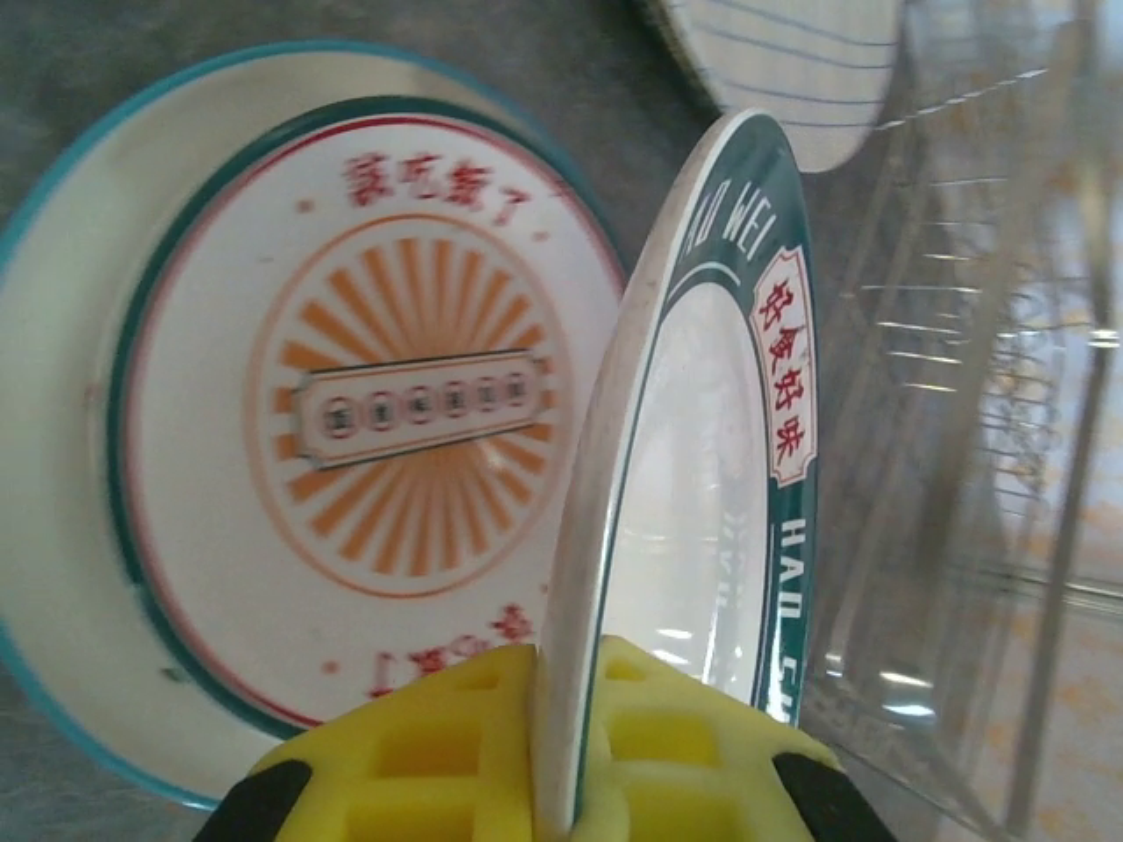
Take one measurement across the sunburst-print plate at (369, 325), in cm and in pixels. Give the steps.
Real span ≈ 16.8 cm
Opposite edges: (269, 729), (423, 101)
Span in pixels = √((423 − 269)² + (729 − 101)²) = 647 px
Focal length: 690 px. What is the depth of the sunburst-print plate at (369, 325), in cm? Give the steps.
Depth = focal length × real span ÷ span in pixels = 690 × 16.8 ÷ 647 = 17.9 cm
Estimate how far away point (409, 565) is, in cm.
20.3
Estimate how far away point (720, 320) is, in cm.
15.0
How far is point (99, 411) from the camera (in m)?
0.156
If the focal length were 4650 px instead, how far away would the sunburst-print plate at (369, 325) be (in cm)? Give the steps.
Depth = focal length × real span ÷ span in pixels = 4650 × 16.8 ÷ 647 = 120.7 cm
